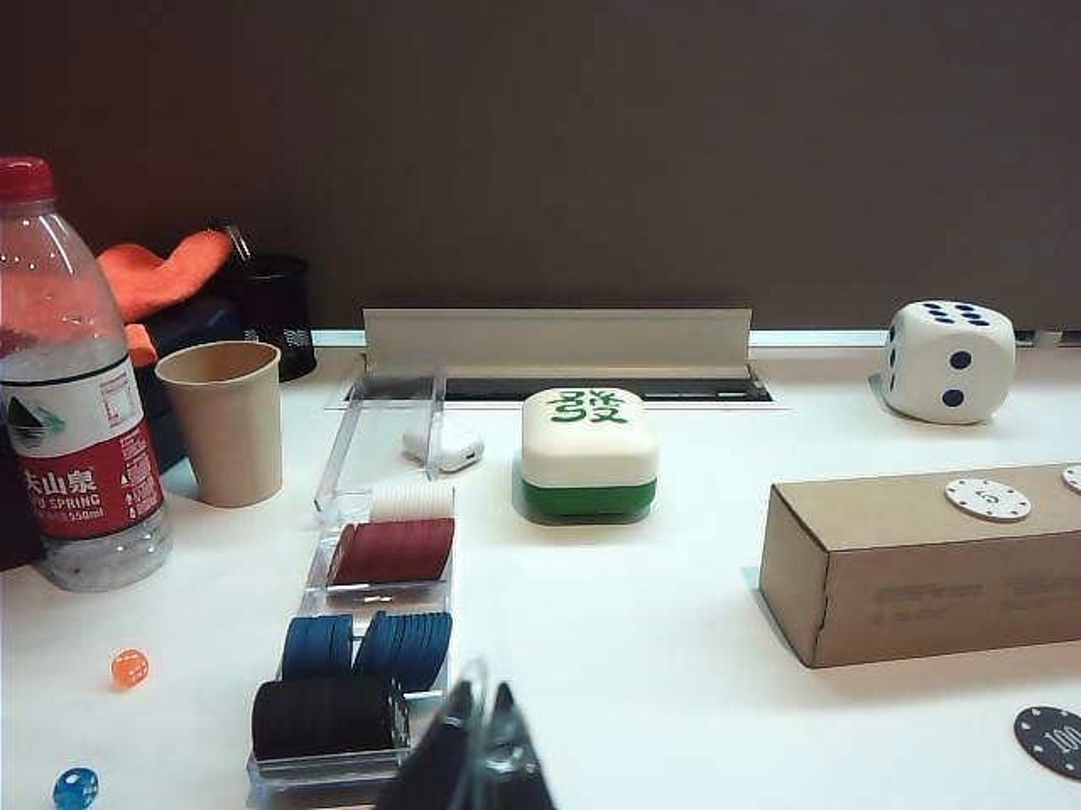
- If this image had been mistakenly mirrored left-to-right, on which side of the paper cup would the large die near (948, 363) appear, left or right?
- Left.
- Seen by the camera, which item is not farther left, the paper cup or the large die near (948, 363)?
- The large die.
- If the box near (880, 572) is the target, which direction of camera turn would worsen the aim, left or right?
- Left.
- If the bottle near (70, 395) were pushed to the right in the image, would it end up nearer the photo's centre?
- Yes.
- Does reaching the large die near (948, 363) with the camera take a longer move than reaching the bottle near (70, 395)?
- Yes.
